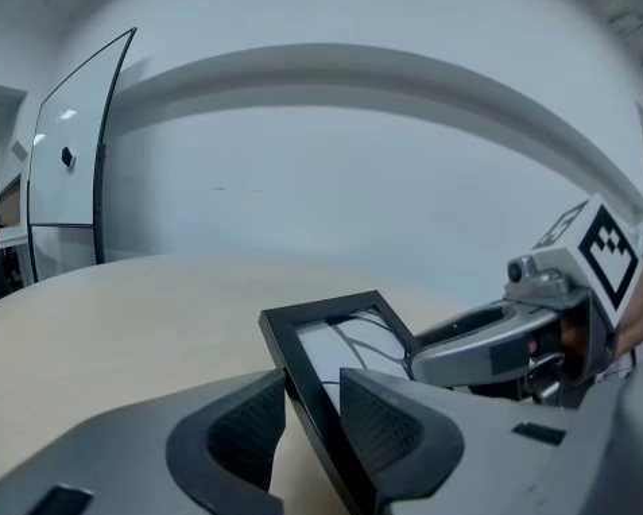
Distance from the spot at pixel <244, 174> to the spot at pixel <298, 228>, in centimeters? Answer in JSON.
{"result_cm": 29.8}

Distance of the spot at pixel <423, 220> relative to the spot at pixel <146, 322>, in centimeters? Answer in JSON.
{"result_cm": 81.0}

Measure the straight-line distance from the spot at pixel <317, 391> to the spot at pixel <392, 182>. Measure in centimeters. Answer in JSON.
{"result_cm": 72.5}

am i right that the spot at pixel <317, 391> is further from camera than the spot at pixel <298, 228>
Answer in JSON.
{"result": false}

Is the spot at pixel <146, 322> farther from the camera than the spot at pixel <423, 220>? Answer in JSON.
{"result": false}

What's the depth of the spot at pixel <392, 182> in this frame, in centimeters? Answer in JSON.
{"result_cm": 69.0}

Range to the spot at pixel <244, 174>, in centimeters? Answer in JSON.
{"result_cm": 72.7}

What's the camera depth reading for the spot at pixel <254, 99>, in centimeters? Answer in JSON.
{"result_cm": 67.3}

